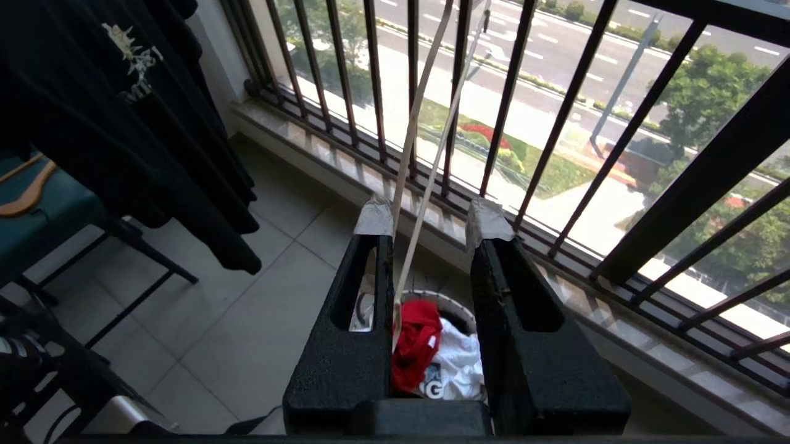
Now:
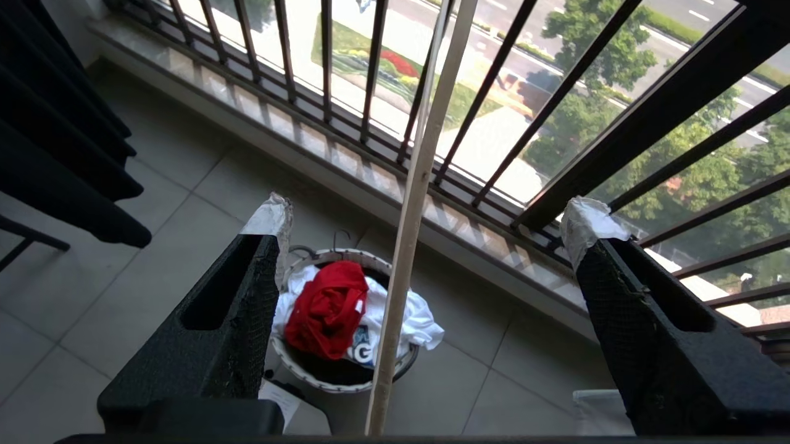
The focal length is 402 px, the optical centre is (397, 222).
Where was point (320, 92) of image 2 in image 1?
[407, 153]
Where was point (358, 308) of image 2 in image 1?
[431, 344]
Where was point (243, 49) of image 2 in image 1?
[345, 120]
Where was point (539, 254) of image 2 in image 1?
[623, 309]
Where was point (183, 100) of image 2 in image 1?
[295, 163]
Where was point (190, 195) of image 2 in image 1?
[293, 242]
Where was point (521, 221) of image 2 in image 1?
[599, 272]
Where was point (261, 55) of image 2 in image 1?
[360, 124]
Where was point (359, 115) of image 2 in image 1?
[440, 171]
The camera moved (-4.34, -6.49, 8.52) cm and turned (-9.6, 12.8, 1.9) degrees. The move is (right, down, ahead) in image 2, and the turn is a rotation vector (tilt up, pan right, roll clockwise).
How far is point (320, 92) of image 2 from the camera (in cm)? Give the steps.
Same point in image 1: (407, 153)
Lens distortion: small
With the camera's turn undone = (407, 153) rotated by (9.6, -12.8, -1.9) degrees = (311, 80)
Disparity in y = 80 − 92 = -12 px
Pixels from centre = 80 − 222 = -142 px
Depth = (focal length × move down − pixels from centre × move ahead) / disparity = (402 × (-6.49) − (-142) × 8.52) / (-12) = (-2608.98 − (-1209.84)) / (-12) = -1399.14 / (-12) = 116.6 cm
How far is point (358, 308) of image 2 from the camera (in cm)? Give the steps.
Same point in image 1: (431, 344)
Lens distortion: small
With the camera's turn undone = (431, 344) rotated by (9.6, -12.8, -1.9) degrees = (344, 274)
Disparity in y = 274 − 308 = -34 px
Pixels from centre = 274 − 222 = 52 px
Depth = (focal length × move down − pixels from centre × move ahead) / disparity = (402 × (-6.49) − 52 × 8.52) / (-34) = (-2608.98 − 443.04) / (-34) = -3052.02 / (-34) = 89.8 cm
